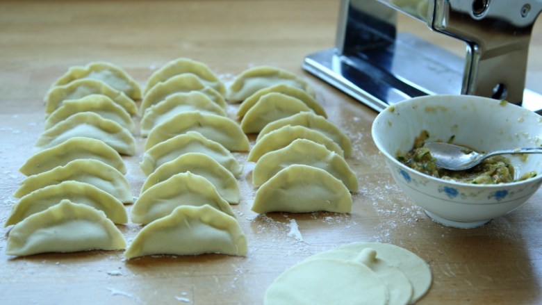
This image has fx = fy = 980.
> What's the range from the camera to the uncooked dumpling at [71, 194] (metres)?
0.729 metres
